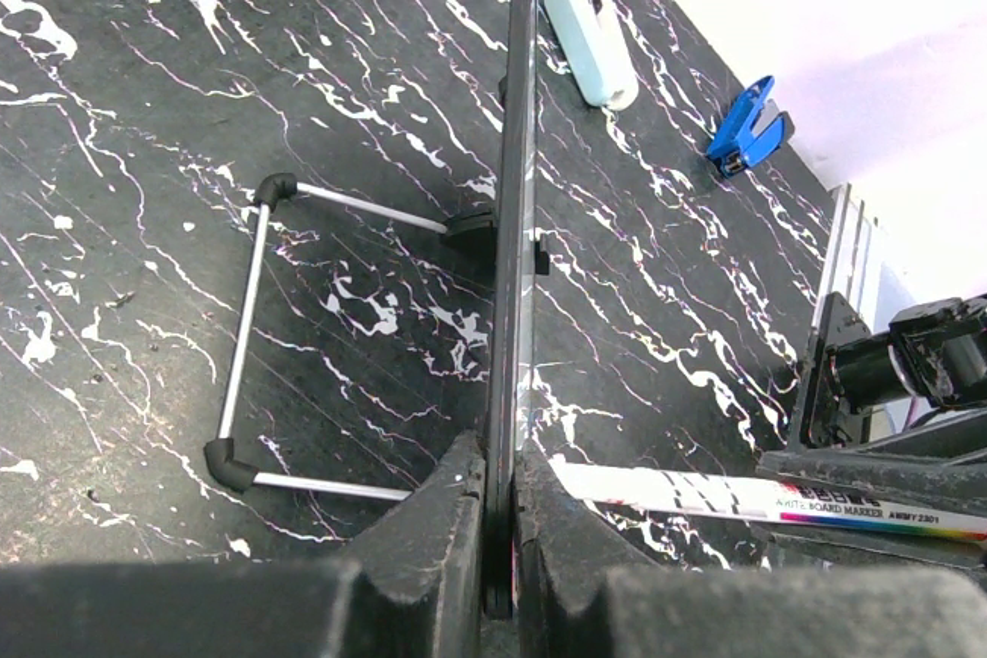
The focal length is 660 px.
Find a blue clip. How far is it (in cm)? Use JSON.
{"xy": [754, 132], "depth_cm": 62.7}
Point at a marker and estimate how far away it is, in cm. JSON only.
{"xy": [745, 499], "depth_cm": 15.9}
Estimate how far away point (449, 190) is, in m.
0.402
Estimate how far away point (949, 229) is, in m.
0.760
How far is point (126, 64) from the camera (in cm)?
30.5
